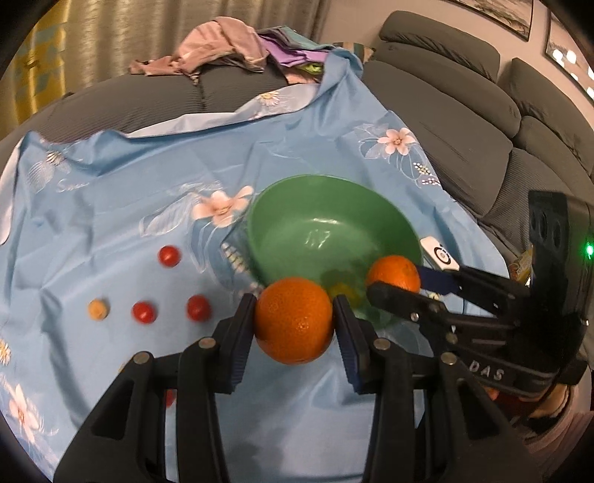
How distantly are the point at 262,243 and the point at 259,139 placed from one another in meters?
0.29

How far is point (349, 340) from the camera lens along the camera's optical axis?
0.08 metres

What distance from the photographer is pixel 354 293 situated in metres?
0.25

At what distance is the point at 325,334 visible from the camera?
98 mm

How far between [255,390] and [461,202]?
0.76 metres

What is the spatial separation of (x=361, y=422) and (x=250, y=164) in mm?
431

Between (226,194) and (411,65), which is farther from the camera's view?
(411,65)

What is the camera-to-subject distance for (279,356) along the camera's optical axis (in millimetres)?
95

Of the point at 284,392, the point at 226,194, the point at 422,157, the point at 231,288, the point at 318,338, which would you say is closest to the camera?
the point at 318,338

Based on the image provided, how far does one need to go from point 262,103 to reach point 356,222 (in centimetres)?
42.2

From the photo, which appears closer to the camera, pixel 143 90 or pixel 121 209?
pixel 121 209

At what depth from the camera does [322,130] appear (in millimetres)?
621

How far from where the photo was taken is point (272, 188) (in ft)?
0.90

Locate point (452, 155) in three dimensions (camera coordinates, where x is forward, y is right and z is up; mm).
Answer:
(564, 493, 279)

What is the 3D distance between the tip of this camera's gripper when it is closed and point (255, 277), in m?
0.12

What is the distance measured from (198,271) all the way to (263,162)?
0.865 ft

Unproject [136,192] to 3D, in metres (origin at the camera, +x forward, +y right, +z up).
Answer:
(0.328, -0.291, 0.091)

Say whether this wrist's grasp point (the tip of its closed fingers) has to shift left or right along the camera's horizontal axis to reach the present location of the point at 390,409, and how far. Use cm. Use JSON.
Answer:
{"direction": "right", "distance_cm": 2.6}

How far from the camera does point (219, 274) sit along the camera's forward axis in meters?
0.26

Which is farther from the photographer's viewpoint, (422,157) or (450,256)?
(422,157)

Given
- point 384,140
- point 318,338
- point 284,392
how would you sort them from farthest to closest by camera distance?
point 384,140, point 284,392, point 318,338

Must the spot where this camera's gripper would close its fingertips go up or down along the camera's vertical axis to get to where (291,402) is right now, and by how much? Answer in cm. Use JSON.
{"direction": "down", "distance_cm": 11.1}

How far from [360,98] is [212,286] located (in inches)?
27.92

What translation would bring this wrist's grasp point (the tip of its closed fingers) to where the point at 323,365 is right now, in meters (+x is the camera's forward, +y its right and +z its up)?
(0.057, 0.024, -0.078)

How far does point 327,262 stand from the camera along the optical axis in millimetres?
306

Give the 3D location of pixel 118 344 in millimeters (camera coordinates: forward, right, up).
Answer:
(177, -202, -114)

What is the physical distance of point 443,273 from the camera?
149mm
